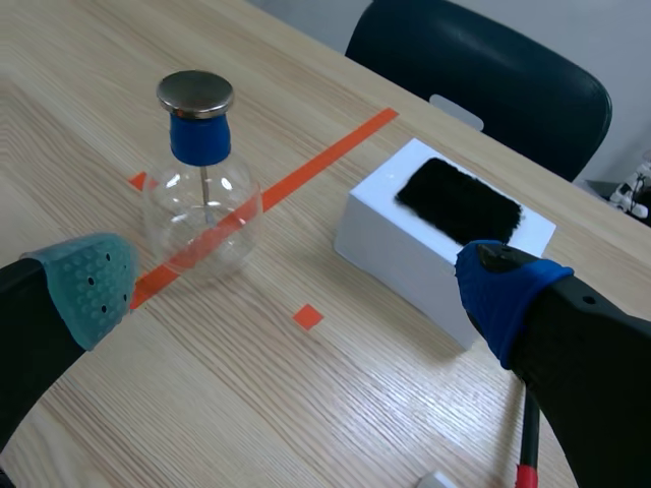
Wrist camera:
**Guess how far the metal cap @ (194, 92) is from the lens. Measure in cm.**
Roughly 24.6 centimeters from the viewpoint.

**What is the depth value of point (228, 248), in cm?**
The camera is 31.3 centimeters from point (228, 248).

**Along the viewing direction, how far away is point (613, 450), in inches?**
About 2.7 inches.

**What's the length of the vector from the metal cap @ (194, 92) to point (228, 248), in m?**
Somewhere around 0.119 meters.

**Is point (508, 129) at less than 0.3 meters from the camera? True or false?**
false

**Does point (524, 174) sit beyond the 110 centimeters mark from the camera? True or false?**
false

